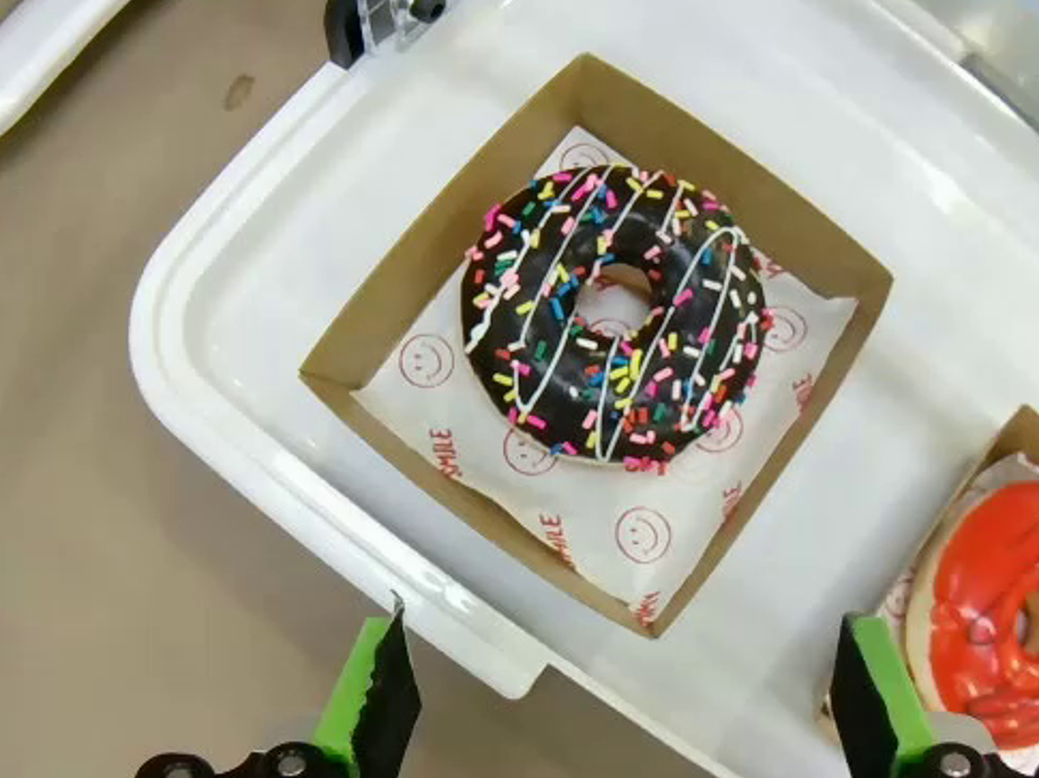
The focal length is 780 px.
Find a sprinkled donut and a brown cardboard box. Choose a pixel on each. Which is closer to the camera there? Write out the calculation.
Sprinkled donut: pixel (603, 397), depth ≈ 21.5 cm
Brown cardboard box: pixel (590, 93), depth ≈ 25.0 cm
Depths: 21.5 < 25.0
Closer: sprinkled donut
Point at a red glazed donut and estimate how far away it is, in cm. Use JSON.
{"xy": [1018, 596], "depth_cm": 22.6}
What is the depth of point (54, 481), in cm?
22.8
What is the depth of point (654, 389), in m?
0.22
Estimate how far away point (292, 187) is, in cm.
23.5
